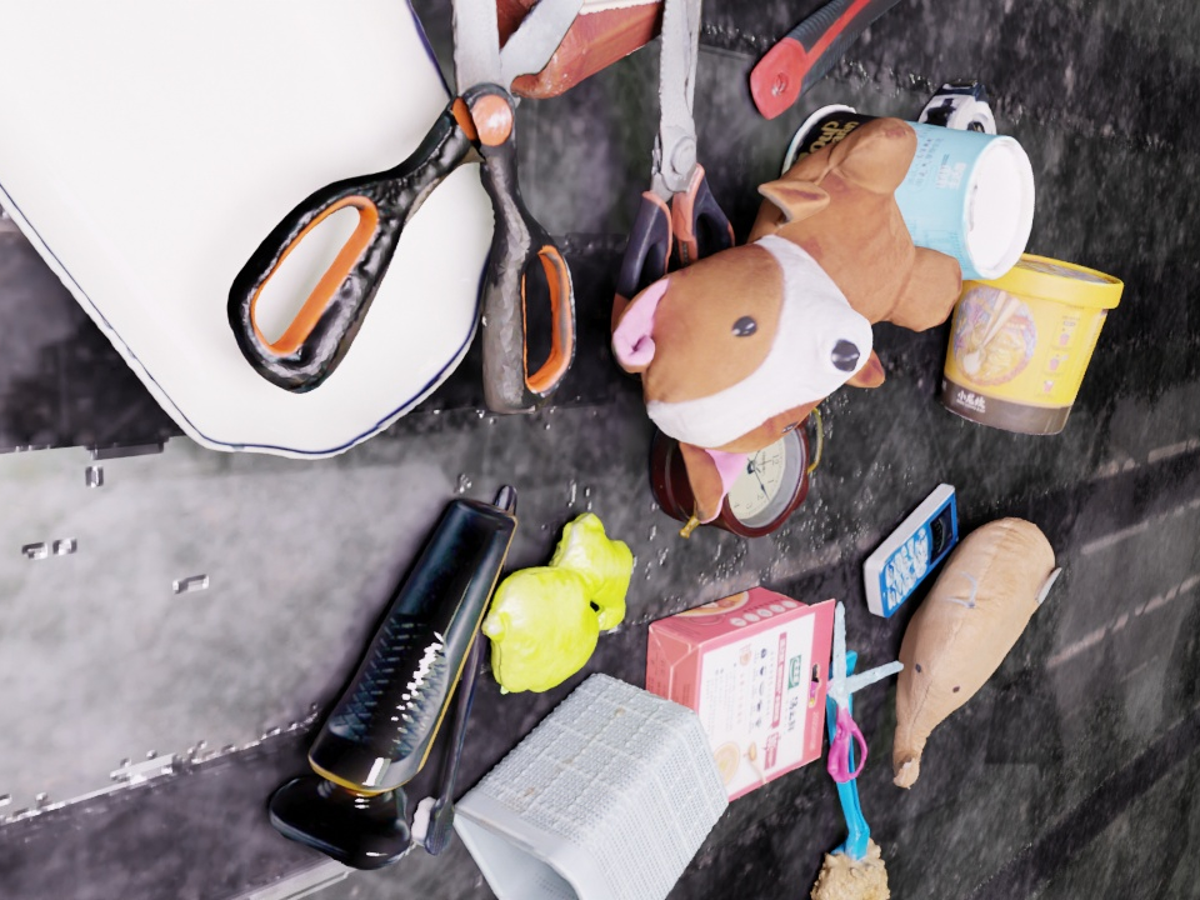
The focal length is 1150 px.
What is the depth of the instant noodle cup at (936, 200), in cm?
67.3
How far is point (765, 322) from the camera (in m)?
0.505
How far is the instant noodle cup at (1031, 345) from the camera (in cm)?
83.1
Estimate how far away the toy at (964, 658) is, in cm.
88.0
